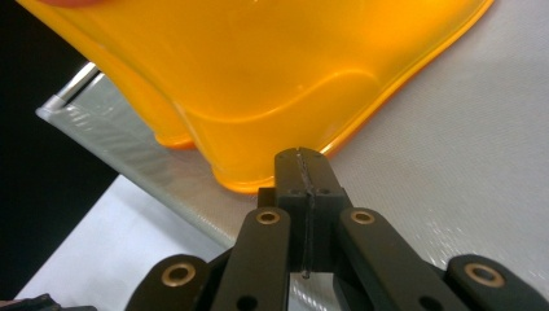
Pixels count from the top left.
**What's the z-distance of point (43, 270) from the camera? Use inches. Just the number.**
17.7

**What's the z-distance of point (95, 267) from the camera? Use inches. Just the number.**
16.1

**What's the z-distance of point (301, 246) from the camera? Use inches. Just the number.**
3.2

**What's the z-distance of point (141, 237) from the camera? Use inches. Just the number.**
15.8

**What's the z-distance of point (189, 274) from the camera? Use inches. Just the number.**
2.2

**What's the z-distance of point (60, 108) from the camera? Use inches. Just the number.**
11.5

